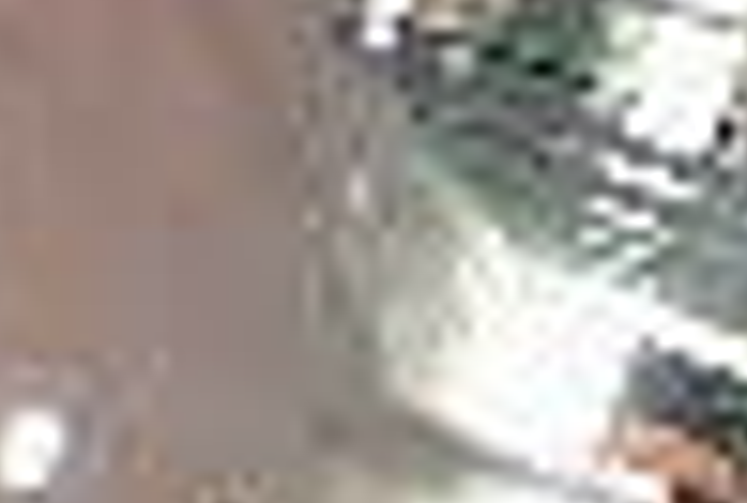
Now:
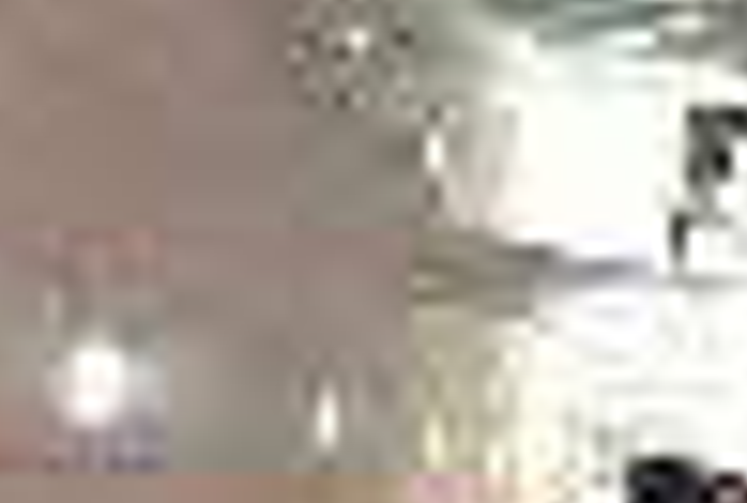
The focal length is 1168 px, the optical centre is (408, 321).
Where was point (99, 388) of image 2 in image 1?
[29, 453]
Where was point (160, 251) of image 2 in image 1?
[120, 340]
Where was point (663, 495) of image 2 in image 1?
out of view
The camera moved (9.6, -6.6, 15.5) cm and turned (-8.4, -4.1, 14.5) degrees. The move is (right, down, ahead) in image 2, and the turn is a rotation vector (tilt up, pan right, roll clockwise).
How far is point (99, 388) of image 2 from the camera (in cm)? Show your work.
Same point in image 1: (29, 453)
Lens distortion: too large to triangulate
Depth ≈ 355.8 cm
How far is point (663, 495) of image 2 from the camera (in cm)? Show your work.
Same point in image 1: out of view, so can't triangulate
Depth ≈ 593.1 cm
